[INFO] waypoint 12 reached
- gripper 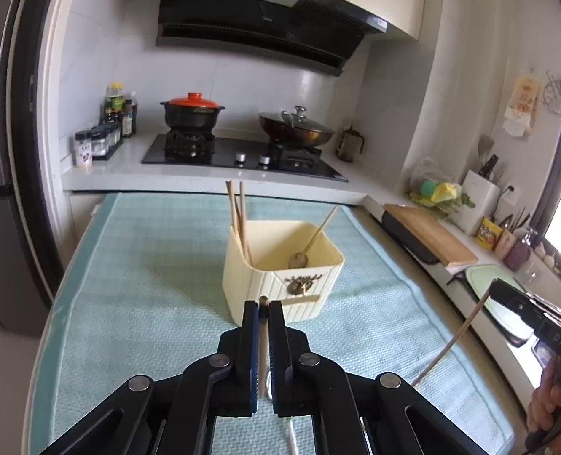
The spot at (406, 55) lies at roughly 91.0 centimeters from the camera.
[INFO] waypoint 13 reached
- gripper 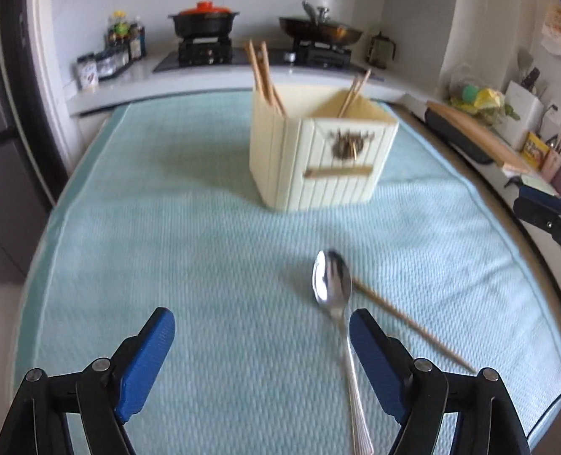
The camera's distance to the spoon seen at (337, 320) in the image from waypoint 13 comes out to 23.0 centimeters.
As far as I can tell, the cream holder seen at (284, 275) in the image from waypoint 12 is 34.1 centimeters from the camera.
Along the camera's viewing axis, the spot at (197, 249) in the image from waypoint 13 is 26.8 centimeters out.
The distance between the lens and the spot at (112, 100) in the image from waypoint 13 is 52.6 centimeters.
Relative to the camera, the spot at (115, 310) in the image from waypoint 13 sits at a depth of 20.5 centimeters.
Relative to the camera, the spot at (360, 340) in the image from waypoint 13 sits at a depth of 9.9 centimeters.
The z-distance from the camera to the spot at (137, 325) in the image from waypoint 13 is 19.9 centimeters.
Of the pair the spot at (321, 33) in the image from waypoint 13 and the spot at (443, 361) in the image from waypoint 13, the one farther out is the spot at (321, 33) in the image from waypoint 13.
